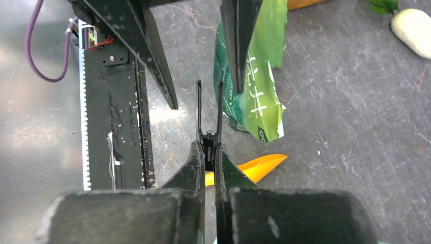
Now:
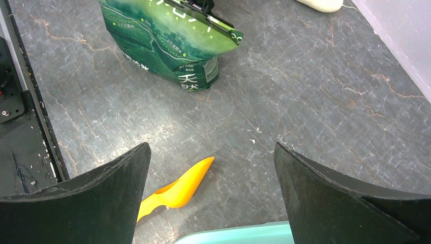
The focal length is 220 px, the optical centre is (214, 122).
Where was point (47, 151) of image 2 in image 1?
[137, 102]
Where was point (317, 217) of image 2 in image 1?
on the gripper
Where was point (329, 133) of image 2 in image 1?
[389, 169]
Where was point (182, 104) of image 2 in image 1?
hidden
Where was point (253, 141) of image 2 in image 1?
[318, 152]
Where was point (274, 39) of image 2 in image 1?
[364, 67]
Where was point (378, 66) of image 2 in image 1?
out of view
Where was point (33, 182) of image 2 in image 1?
[120, 125]
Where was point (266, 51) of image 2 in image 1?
[353, 76]
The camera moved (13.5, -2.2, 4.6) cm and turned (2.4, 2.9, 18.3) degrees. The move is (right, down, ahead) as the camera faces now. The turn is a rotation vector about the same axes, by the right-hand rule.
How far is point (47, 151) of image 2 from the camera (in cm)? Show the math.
In image 1: (137, 102)
Lens distortion: small
Corrected for the turn = (137, 102) rotated by (-2.4, -2.9, -18.3) degrees = (124, 138)
Parallax in x = 124 − 47 = 77 px
Pixels from centre = 124 − 214 = -90 px
Depth = (focal length × move right − pixels from centre × move ahead) / parallax = (220 × 13.5 − (-90) × 4.6) / 77 = (2970 − (-414)) / 77 = 3384 / 77 = 43.9 cm
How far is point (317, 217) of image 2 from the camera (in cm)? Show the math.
In image 1: it moves with the camera, so can't triangulate
Depth ≈ 8.8 cm
